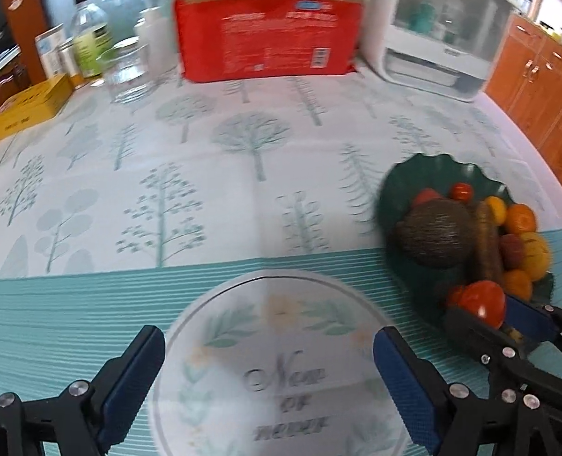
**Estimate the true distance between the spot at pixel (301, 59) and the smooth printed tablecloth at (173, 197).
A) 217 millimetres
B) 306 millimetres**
B

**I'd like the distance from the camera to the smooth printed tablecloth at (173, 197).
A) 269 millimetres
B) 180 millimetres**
A

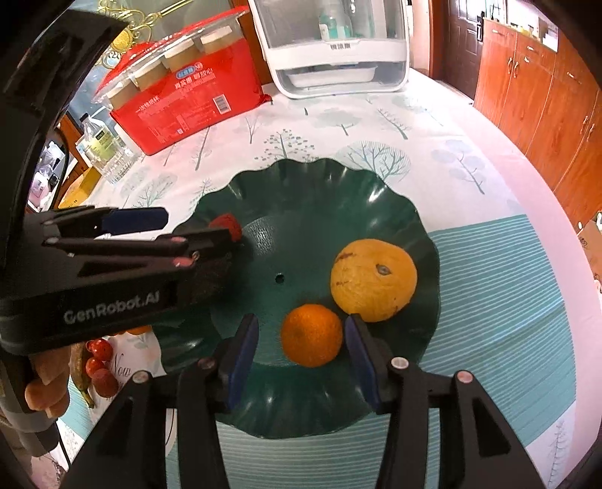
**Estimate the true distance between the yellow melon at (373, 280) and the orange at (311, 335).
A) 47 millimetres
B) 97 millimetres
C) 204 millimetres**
A

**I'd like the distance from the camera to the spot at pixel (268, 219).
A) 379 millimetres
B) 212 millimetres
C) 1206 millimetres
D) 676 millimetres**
B

